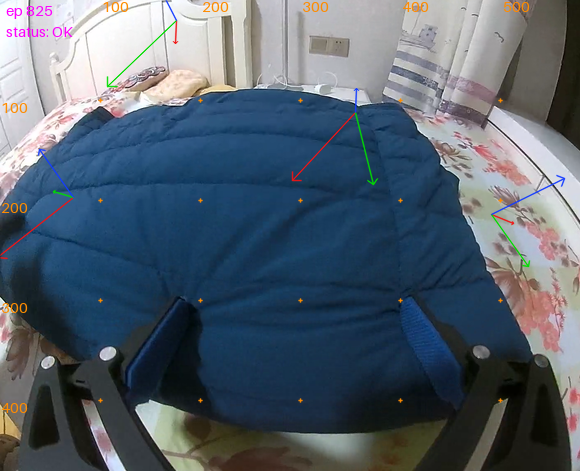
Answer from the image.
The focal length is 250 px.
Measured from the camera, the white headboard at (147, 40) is 866 mm away.
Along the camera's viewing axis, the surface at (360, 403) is 83 mm out.
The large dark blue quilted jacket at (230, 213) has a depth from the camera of 133 mm.
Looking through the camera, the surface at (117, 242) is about 124 mm away.
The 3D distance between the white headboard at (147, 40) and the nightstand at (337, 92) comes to 1024 mm.
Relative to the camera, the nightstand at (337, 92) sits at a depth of 964 mm.
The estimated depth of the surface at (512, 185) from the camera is 275 mm.
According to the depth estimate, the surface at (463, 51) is 329 mm from the camera.
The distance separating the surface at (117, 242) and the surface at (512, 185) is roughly 475 mm.
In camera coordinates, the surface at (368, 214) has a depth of 137 mm.
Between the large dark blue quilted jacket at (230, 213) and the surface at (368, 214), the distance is 76 mm.
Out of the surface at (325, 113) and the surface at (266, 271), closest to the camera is the surface at (266, 271).
